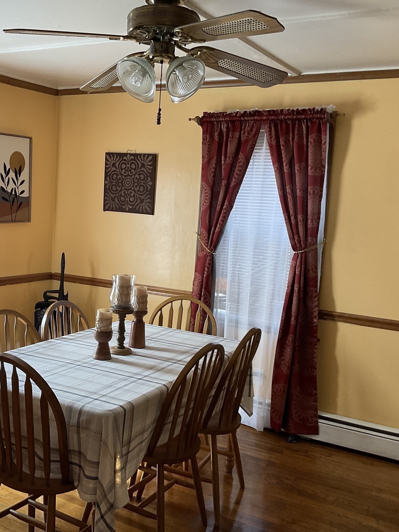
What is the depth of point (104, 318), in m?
2.930
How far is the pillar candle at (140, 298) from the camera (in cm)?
326.6
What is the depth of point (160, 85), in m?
2.419
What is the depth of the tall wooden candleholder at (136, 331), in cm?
328.5
